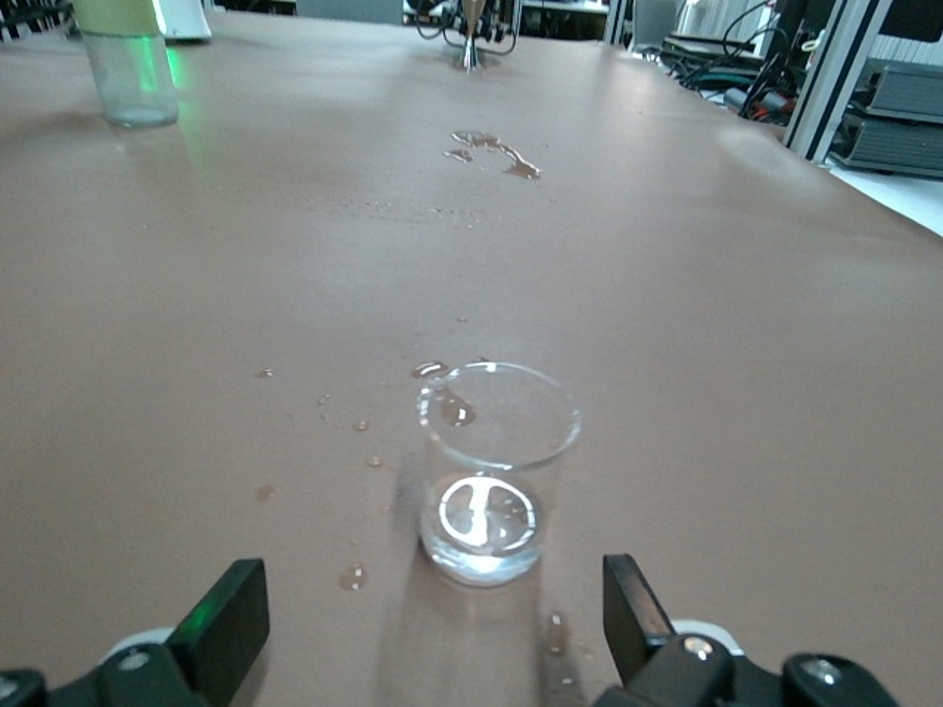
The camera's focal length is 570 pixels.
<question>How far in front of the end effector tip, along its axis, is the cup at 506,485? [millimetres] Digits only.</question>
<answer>51</answer>
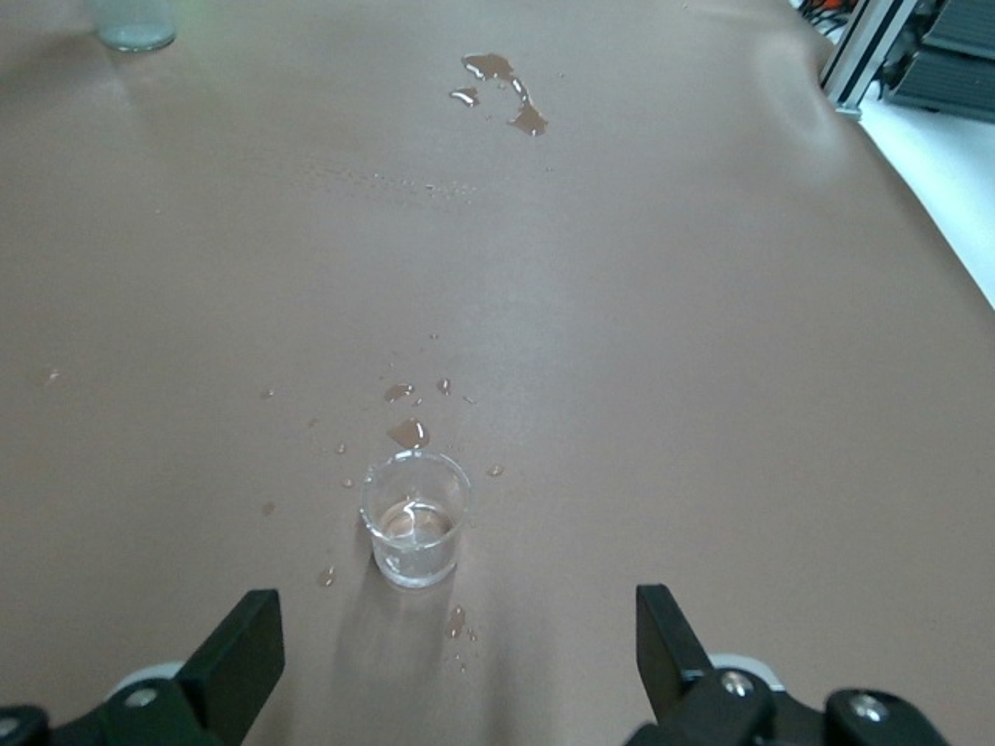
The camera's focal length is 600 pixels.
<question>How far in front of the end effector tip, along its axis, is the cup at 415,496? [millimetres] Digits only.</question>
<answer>174</answer>
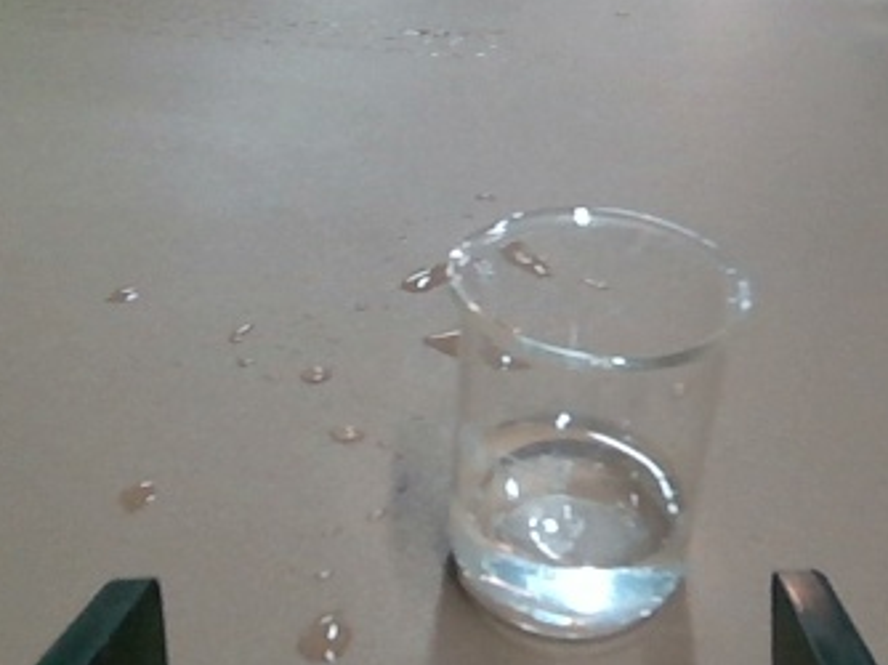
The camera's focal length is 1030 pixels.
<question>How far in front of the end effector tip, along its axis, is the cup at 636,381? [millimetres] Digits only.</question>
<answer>35</answer>
